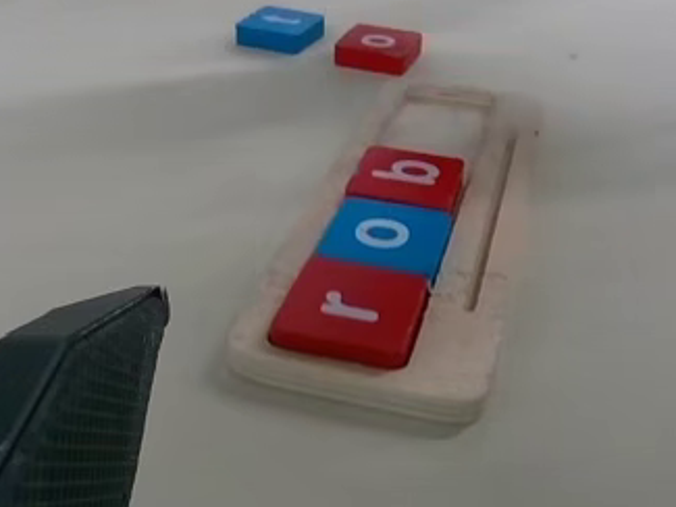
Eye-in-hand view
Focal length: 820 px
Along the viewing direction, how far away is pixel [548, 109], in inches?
12.7 inches.

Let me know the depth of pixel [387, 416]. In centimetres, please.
19.0 centimetres.

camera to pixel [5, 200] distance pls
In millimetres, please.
263 millimetres.

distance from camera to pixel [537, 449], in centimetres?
17.9 centimetres.

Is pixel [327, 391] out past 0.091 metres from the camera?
Yes.

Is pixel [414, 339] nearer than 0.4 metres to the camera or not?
Yes.

